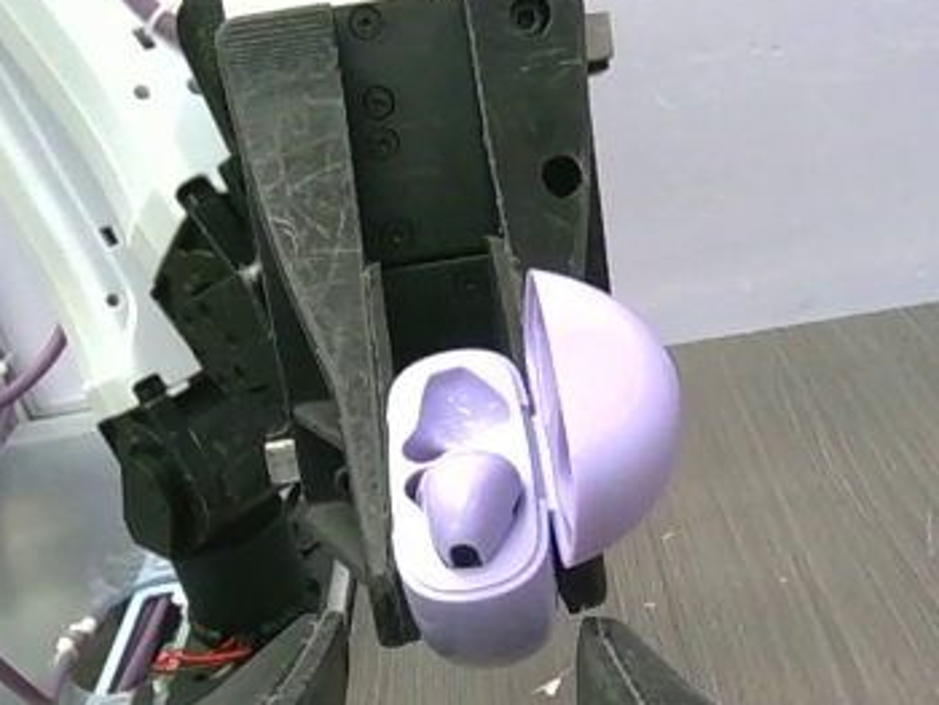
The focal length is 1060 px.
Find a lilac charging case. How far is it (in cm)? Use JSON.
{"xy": [527, 470], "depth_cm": 14.1}
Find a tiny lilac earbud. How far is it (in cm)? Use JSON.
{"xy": [473, 489], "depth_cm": 13.3}
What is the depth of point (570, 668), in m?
0.49
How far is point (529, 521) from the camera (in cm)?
13.6
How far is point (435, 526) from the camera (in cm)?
13.6
